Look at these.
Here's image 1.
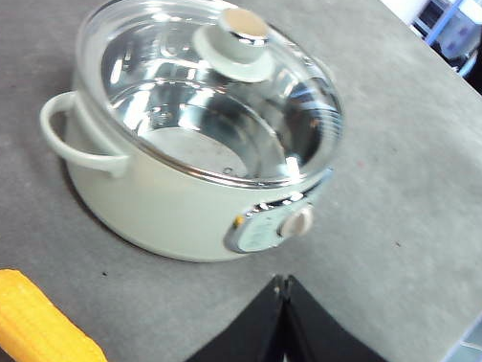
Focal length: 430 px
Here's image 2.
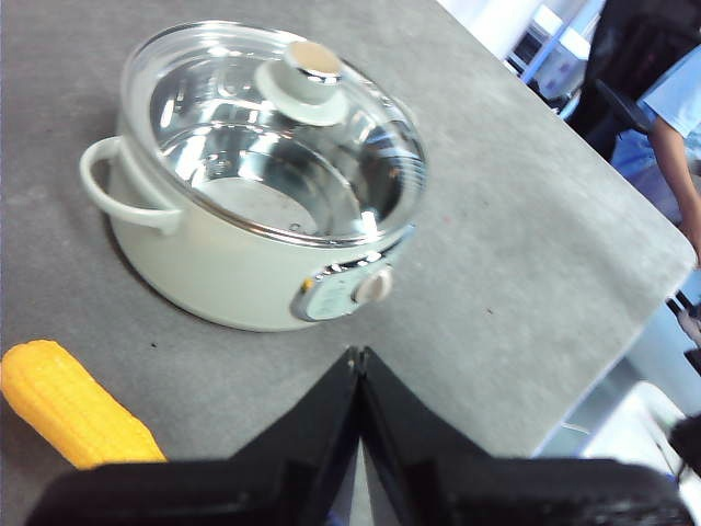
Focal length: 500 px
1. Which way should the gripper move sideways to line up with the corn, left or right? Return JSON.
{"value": "left"}
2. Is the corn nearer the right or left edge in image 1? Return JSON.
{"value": "left"}
